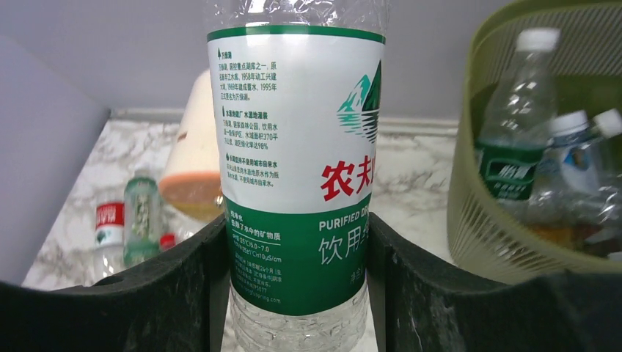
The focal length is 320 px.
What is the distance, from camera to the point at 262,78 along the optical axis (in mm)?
88

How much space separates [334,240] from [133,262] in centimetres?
56.6

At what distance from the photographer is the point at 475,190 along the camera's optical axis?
9.21 inches

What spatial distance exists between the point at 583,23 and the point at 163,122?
78.6 centimetres

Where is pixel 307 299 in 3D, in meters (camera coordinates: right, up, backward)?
(-0.002, -0.042, -0.109)

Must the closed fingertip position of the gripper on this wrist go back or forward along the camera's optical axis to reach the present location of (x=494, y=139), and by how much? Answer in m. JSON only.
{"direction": "forward", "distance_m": 0.172}

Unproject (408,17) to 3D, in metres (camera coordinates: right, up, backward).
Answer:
(0.123, 0.208, -0.408)

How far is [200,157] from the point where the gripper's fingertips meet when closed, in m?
0.248

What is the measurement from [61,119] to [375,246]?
91.3 cm

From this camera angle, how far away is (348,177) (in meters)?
0.101

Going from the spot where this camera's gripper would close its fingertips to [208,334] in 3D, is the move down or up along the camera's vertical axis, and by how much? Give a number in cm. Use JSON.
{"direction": "down", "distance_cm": 3.0}

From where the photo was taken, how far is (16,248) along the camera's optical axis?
68.4 cm

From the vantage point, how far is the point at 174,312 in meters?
0.075

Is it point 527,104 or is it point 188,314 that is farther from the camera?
point 527,104

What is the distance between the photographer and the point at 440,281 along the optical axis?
0.228ft

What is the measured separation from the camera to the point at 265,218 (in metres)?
0.101

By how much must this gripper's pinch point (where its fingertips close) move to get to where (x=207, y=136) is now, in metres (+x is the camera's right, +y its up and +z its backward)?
(-0.118, 0.067, -0.223)

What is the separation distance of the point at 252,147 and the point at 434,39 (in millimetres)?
424

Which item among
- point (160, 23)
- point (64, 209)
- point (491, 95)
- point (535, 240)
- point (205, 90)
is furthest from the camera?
point (64, 209)

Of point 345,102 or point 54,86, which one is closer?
point 345,102

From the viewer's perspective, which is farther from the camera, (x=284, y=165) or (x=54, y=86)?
(x=54, y=86)

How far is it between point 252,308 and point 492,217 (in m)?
0.191

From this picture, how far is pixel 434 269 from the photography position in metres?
0.079

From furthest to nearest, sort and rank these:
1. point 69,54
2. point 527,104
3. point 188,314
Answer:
point 69,54 → point 527,104 → point 188,314

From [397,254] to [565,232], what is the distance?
38.4 centimetres

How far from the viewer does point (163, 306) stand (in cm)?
7.0

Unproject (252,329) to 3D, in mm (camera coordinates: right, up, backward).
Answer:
(-23, -57, -119)
